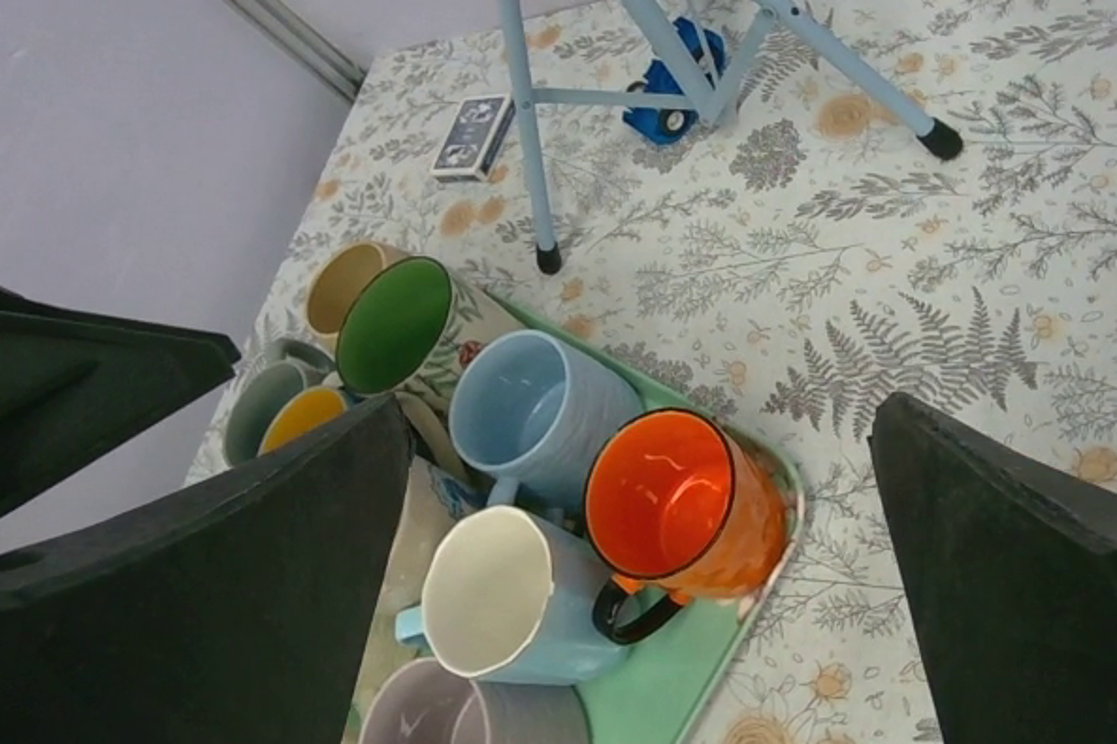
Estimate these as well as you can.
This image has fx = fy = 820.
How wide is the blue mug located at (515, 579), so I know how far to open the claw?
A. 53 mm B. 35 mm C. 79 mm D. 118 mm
C
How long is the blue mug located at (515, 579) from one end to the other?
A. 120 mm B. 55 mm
A
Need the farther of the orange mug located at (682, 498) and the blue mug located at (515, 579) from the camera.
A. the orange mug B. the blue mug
A
